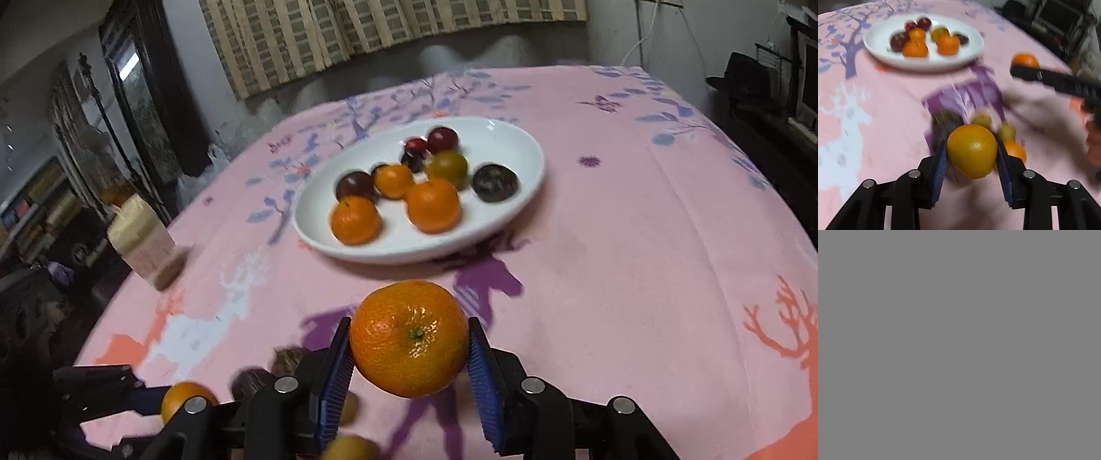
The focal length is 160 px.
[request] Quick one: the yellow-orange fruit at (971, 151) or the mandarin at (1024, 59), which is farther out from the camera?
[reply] The mandarin is further.
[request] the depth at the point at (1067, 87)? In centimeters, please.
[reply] Looks like 11.1 cm.
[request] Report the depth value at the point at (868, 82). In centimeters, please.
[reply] The point at (868, 82) sits about 20.9 cm away.
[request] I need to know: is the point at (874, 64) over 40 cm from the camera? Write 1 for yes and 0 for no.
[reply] 0
